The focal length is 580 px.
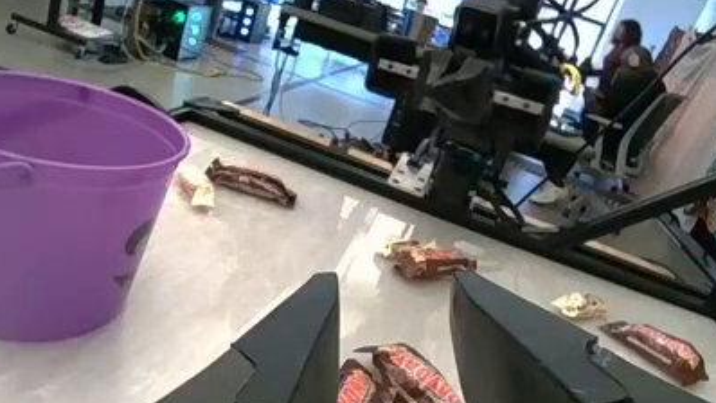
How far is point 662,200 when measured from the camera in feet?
2.32

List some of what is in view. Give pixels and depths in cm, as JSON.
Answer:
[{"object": "table", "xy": [247, 288], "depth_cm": 43.9}]

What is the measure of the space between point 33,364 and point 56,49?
14.180ft

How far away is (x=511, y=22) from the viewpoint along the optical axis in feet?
1.84

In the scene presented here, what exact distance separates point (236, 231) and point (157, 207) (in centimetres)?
18.5

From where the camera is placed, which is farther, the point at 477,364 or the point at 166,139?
the point at 166,139

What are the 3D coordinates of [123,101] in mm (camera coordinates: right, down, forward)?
(-157, -67, 385)

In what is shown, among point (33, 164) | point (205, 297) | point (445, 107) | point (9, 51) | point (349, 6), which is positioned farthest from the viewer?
point (9, 51)

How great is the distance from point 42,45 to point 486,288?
4.60 meters

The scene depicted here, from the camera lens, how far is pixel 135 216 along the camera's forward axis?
0.31m

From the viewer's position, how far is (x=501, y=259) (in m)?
0.68

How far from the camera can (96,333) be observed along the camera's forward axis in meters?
0.34

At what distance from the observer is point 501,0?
1.857 feet

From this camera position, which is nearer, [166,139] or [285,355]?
[285,355]

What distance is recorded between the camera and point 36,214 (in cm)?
27.4

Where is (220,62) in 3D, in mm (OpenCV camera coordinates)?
(-1184, -1196, 4989)

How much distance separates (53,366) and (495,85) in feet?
1.41

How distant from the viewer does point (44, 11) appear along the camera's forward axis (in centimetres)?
467.0
